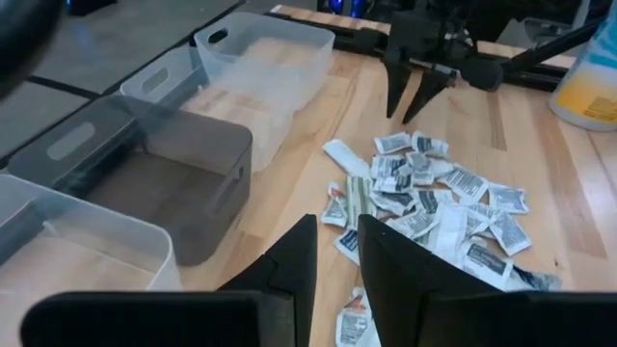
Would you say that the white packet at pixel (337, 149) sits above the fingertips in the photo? Yes.
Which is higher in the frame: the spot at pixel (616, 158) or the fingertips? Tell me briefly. In the frame, the spot at pixel (616, 158) appears higher than the fingertips.
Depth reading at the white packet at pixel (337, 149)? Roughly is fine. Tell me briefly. It's roughly 17 inches from the lens.
